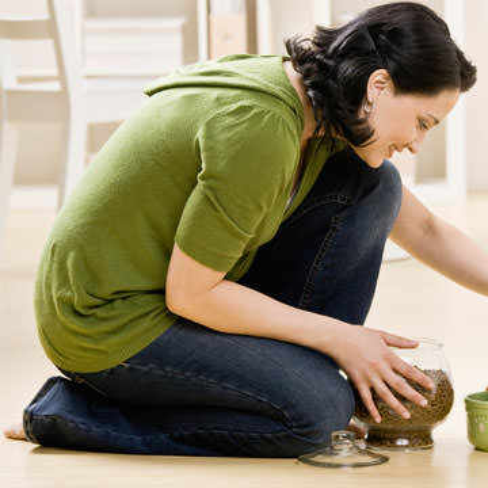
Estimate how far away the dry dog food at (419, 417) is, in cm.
362.0
